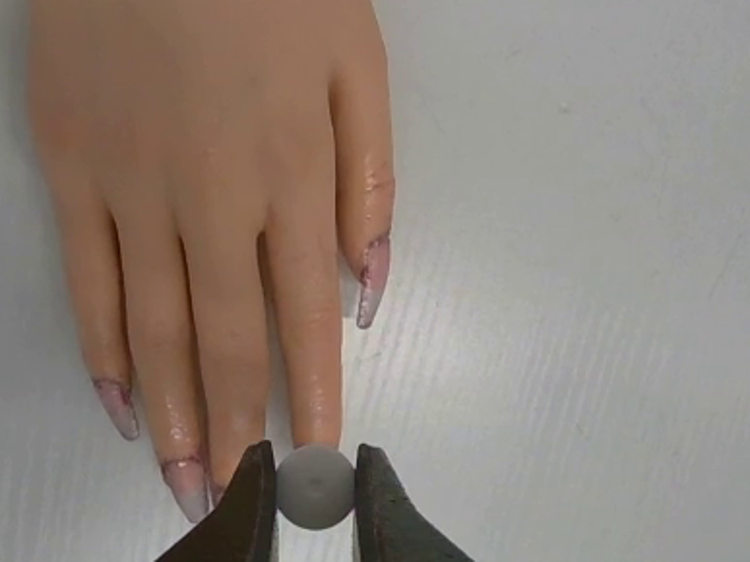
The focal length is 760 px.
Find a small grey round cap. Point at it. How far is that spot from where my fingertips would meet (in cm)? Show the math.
Where the fingertips would meet: at (321, 464), depth ≈ 14.9 cm
Small grey round cap: at (314, 475), depth ≈ 13.5 cm
Forward = object depth − fingertip depth = 13.5 − 14.9 = -1.4 cm
Right of the fingertips ≈ -0.1 cm
Down from the fingertips ≈ 0.0 cm
Total distance = √(forward² + right² + down²) = √((-1.4)² + (-0.1)² + 0.0²) = 1.4 cm
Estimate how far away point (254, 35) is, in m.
0.161
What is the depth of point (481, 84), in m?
0.212
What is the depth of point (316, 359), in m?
0.191
